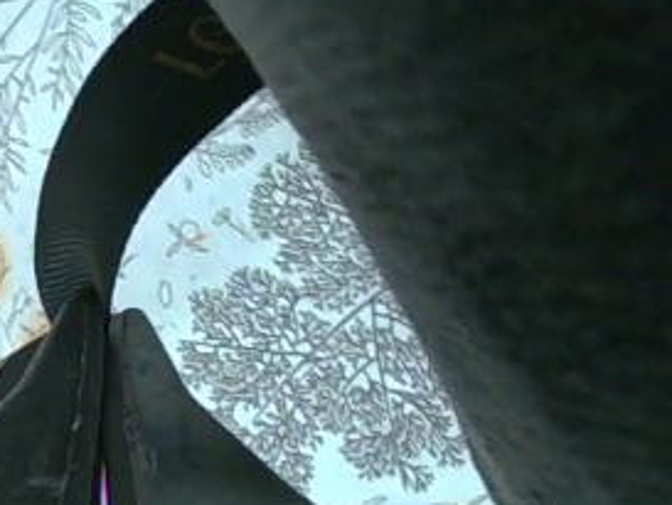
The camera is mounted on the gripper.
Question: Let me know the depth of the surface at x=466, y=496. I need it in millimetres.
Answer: Looks like 263 millimetres.

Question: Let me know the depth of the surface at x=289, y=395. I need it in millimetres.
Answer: Looks like 276 millimetres.

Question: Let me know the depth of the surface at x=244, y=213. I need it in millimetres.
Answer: Looks like 268 millimetres.

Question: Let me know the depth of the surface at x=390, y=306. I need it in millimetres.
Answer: Looks like 258 millimetres.

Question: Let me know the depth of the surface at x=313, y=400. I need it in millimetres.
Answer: Looks like 274 millimetres.

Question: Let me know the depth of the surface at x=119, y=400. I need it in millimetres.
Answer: Looks like 105 millimetres.

